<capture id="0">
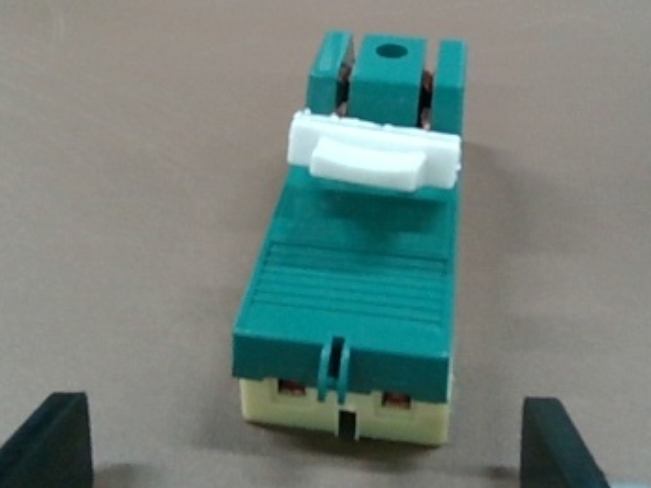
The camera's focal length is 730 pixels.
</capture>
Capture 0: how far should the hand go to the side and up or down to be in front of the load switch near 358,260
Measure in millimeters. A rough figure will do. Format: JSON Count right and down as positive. {"right_mm": 11, "down_mm": -42}
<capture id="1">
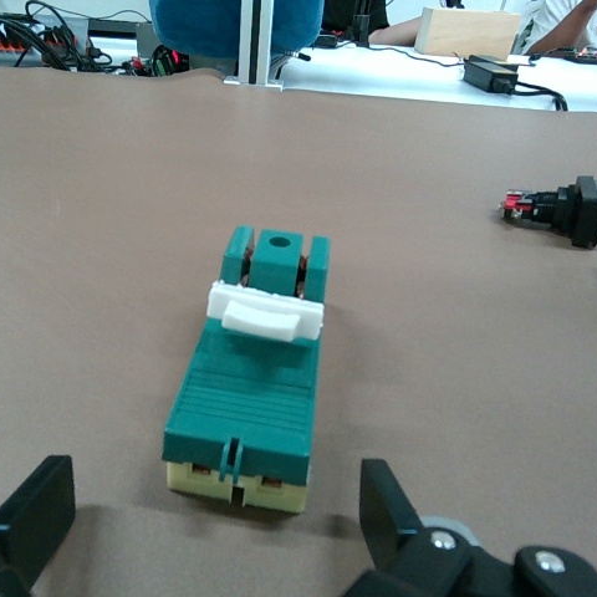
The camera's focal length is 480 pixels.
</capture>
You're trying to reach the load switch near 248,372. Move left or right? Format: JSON {"estimate": "right"}
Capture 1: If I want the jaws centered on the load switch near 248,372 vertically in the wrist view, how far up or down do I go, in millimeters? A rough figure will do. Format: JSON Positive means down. {"down_mm": -40}
